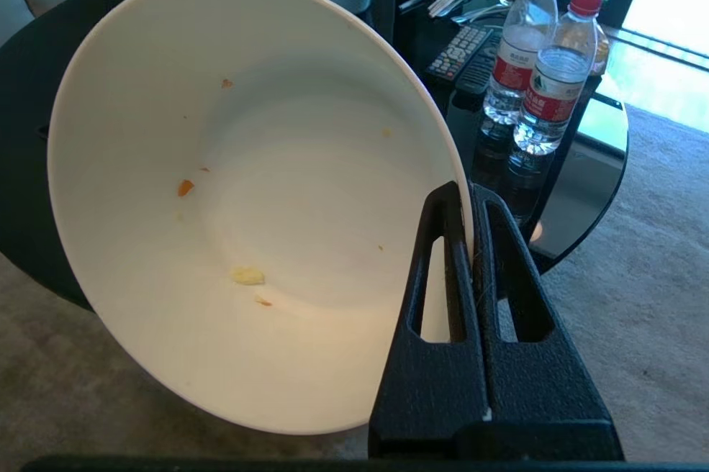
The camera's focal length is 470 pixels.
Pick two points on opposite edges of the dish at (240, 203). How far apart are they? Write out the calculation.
Physical size ≈ 12.0 cm
Edge pixels: (142, 366), (354, 18)
Apparent size = sqrt((354 - 142)^2 + (366 - 18)^2) = 407 px
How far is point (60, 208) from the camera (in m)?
0.133
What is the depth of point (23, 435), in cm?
74.5
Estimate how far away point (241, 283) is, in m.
0.174
